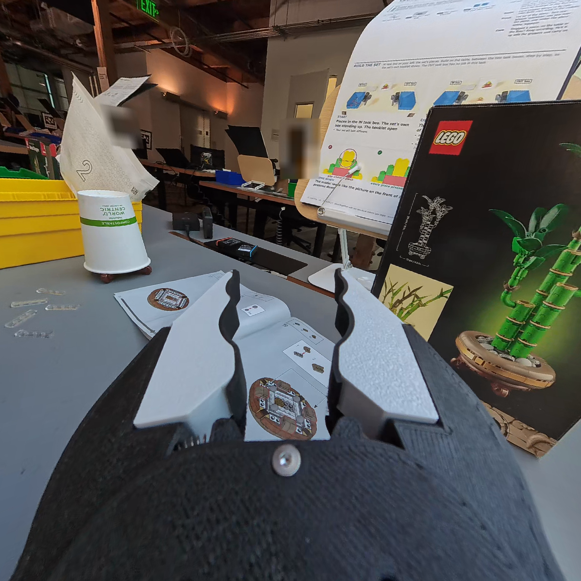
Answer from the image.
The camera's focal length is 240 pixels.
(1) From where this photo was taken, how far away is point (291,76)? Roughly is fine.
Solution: 434 centimetres
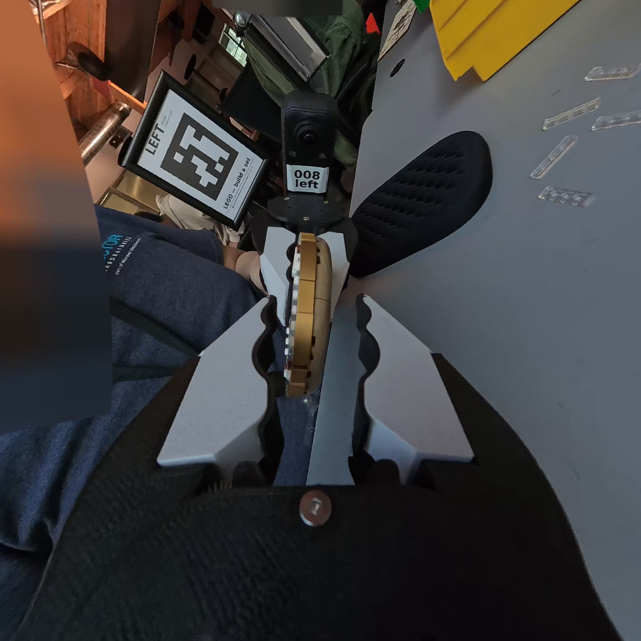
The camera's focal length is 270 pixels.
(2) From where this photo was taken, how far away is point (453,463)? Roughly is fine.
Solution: 6 centimetres
